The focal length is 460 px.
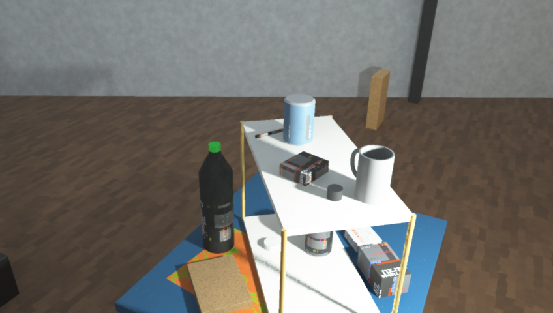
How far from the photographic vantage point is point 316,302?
108.9 cm

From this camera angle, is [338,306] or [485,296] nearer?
[338,306]

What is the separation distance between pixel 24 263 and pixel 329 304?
5.839 ft

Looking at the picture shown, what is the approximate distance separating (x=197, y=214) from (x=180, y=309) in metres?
1.57

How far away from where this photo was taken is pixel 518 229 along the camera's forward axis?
8.459 feet

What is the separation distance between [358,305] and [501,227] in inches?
72.46

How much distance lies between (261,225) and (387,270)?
0.39 metres

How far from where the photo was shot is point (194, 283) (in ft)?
3.69

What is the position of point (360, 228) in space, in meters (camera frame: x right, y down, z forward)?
(0.244, 0.208, 1.333)

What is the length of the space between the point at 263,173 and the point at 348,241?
0.45 m

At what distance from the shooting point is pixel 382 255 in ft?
3.86

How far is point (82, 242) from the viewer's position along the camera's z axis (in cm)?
238.5

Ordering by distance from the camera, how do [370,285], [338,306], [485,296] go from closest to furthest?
[338,306] < [370,285] < [485,296]

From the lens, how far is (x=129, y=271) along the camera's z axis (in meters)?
2.20

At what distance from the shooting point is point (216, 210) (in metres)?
1.20

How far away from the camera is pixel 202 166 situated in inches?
46.16

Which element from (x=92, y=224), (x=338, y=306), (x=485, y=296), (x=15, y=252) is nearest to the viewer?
(x=338, y=306)

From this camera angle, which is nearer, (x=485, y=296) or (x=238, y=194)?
(x=238, y=194)

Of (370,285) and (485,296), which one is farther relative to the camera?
(485,296)

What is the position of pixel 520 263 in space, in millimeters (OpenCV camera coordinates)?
(1227, 536, 2322)

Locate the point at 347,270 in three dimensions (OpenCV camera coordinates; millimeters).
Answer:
(182, 295, 1190)

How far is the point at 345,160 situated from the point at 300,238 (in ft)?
1.12

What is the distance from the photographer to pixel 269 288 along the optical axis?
1.13m
